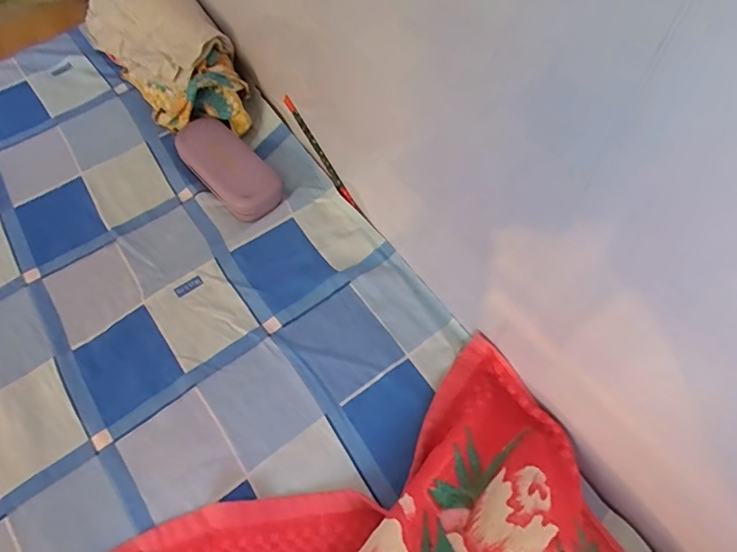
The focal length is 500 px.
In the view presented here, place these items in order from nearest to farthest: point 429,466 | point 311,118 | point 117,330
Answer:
point 429,466 < point 117,330 < point 311,118

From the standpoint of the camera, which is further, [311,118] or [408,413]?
[311,118]

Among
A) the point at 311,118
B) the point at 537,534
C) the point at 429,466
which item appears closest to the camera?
the point at 537,534

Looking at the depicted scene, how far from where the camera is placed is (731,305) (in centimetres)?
50.8

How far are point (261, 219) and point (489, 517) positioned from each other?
1.271ft

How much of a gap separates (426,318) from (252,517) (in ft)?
0.818

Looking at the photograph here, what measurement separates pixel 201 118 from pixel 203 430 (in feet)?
1.209

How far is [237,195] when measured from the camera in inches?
22.05

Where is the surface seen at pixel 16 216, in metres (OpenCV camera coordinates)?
(-0.417, -0.071, 0.587)

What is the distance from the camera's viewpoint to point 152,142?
2.098ft

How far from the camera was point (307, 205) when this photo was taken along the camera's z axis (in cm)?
59.5

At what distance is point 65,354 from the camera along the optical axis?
20.17 inches

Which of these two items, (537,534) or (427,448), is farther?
(427,448)

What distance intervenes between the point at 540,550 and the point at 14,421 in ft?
1.580

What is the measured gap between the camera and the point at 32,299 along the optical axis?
1.762 ft

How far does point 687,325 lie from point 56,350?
2.163ft

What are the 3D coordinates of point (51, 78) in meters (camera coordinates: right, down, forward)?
(-0.436, -0.272, 0.682)

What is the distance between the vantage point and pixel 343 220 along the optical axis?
58.6cm

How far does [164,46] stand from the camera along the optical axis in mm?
579

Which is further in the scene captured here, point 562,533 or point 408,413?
point 408,413

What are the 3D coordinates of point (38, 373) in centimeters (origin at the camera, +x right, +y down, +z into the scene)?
(-32.9, 9.7, 49.6)

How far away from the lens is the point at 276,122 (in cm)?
62.1

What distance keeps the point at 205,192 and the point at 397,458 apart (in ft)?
1.240
